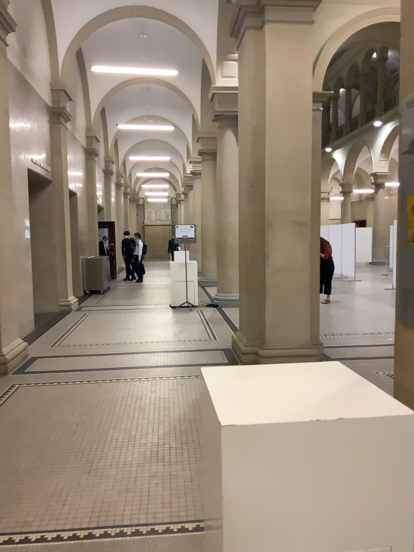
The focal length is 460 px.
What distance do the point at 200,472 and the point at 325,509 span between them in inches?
19.9

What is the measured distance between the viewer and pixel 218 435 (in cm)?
151

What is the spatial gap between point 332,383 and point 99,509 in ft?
5.55

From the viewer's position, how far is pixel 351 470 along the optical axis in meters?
1.37

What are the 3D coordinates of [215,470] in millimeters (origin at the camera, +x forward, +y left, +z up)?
(1596, -33, -698)

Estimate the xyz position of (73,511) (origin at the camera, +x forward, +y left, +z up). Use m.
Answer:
(2.56, 0.74, -1.35)

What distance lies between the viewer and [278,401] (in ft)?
4.87

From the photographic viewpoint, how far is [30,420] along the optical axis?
3.81 meters

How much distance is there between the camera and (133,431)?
3.57m

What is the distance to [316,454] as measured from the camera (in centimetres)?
135

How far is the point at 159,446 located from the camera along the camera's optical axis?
3.32 m

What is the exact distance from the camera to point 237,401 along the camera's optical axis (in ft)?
4.90

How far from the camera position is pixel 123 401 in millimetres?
4215

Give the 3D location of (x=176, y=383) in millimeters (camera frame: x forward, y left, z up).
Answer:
(4703, 301, -1170)
